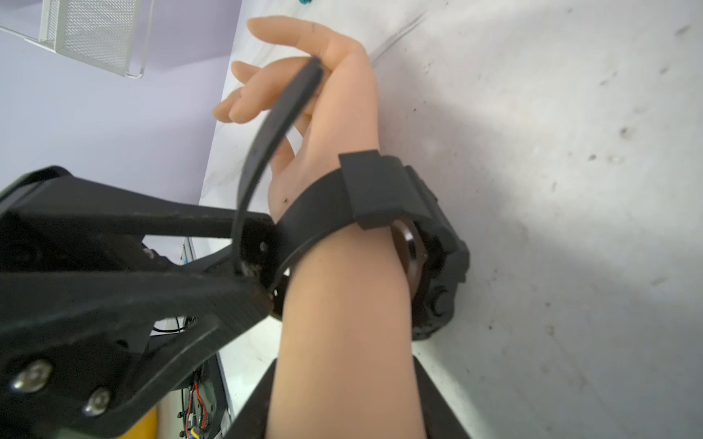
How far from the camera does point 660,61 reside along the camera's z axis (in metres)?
0.073

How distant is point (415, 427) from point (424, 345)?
0.188 ft

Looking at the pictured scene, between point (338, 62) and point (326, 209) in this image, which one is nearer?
point (326, 209)

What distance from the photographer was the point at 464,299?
106 millimetres

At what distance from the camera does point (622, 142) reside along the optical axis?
0.076 metres

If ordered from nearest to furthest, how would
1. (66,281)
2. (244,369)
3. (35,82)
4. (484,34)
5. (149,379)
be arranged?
(66,281) → (149,379) → (484,34) → (244,369) → (35,82)

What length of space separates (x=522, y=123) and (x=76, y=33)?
458mm

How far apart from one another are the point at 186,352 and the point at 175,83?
55.4 centimetres

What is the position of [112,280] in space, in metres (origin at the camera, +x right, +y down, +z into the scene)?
(-0.064, 0.015, 0.071)

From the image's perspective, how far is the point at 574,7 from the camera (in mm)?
88

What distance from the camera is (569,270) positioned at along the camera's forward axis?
8.3 centimetres

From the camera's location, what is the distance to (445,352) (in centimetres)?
10.9

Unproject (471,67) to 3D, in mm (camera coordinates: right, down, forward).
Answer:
(49, -58, 112)

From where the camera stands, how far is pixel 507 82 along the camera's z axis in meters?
0.101

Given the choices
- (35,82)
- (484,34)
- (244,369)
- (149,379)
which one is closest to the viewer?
(149,379)

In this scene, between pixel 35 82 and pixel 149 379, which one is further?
pixel 35 82

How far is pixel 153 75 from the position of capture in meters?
0.465

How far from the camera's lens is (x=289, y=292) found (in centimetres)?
7.7

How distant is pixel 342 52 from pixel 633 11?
0.097 m

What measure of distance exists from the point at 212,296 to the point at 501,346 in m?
0.094

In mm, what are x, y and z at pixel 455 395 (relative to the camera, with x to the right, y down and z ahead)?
(39, 62, 105)

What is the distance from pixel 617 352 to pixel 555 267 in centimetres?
2.3

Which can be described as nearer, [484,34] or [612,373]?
[612,373]
